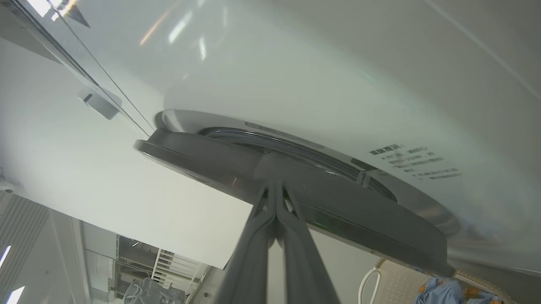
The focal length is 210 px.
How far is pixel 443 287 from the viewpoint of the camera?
0.441 metres
